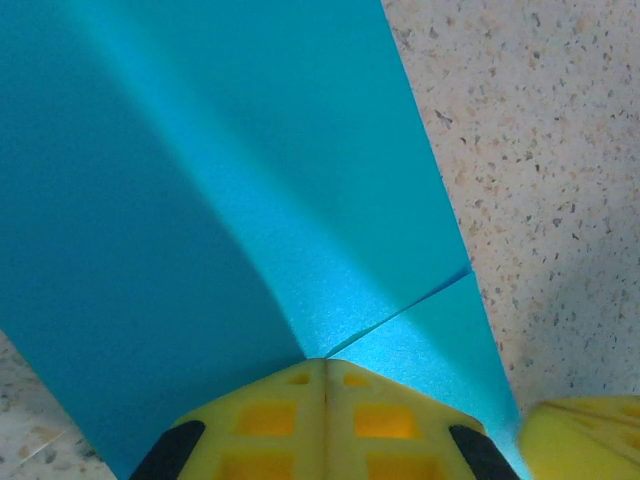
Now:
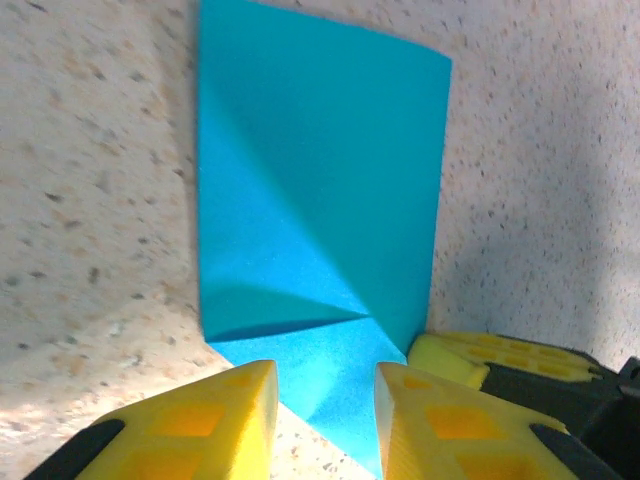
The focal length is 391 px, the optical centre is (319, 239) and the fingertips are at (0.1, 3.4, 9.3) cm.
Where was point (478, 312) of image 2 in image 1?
[555, 361]
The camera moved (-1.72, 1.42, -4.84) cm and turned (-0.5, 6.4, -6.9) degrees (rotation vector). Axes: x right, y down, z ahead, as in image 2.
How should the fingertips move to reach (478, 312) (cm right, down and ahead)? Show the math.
Match in image 1: (555, 361)
Lens distortion: small
Corrected for the turn = (555, 361) rotated by (0.5, -6.4, 6.9) degrees = (484, 374)
Shift in y = 374 - 312 = 62 px
Pixels from centre = 374 - 239 = 135 px
Depth = (focal length · move down - pixels from centre · move ahead) / shift = (391 · 1.42 - 135 · (-4.84)) / 62 = (555.22 - (-653.4)) / 62 = 1208.62 / 62 = 19.5 cm
Right of the camera = (x - centre x) · depth / focal length = (478 - 319) · 19.5 / 391 = 7.9 cm
Down from the camera = (y - centre y) · depth / focal length = (312 - 239) · 19.5 / 391 = 3.6 cm
From the fingertips = (right, down, depth) - fingertips = (7.9, 3.6, 19.5) - (0.1, 3.4, 9.3) = (7.8, 0.2, 10.2) cm
Is that point where the fingertips would close? no
